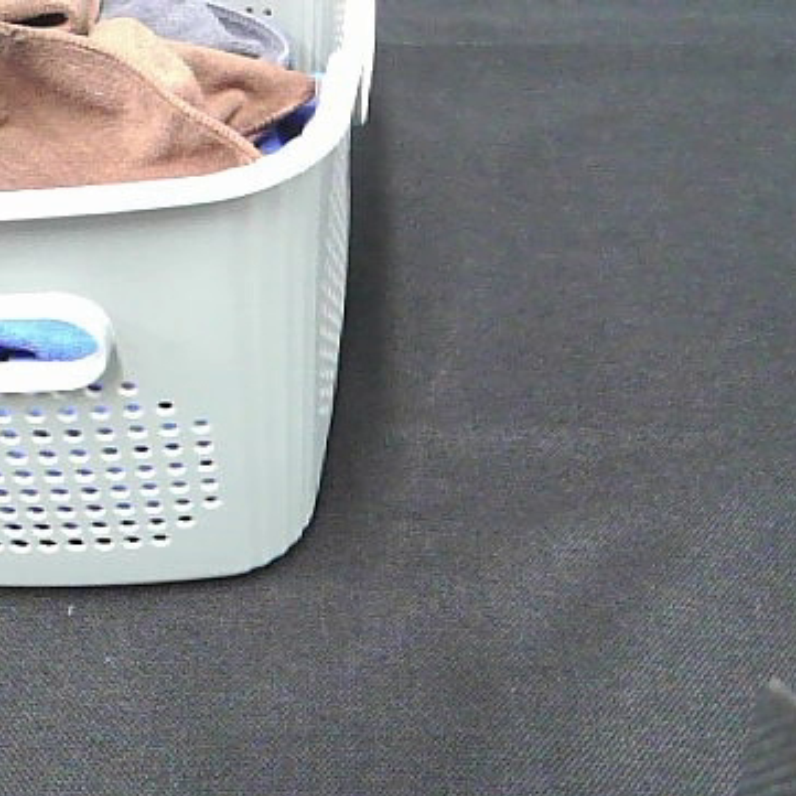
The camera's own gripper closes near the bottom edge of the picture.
Query: Along the gripper's axis, how far is the reddish-brown towel at <31, 100> ahead of the jaws in centimeters? Roughly is fine. Don't use digits.
Result: thirty-nine centimetres
Query: How much should the hand move in the plane at right angles to the fingers to point right at the reddish-brown towel at <31, 100> in centimeters? Roughly is fine. Don't use digits.
Result: left: eleven centimetres, up: six centimetres
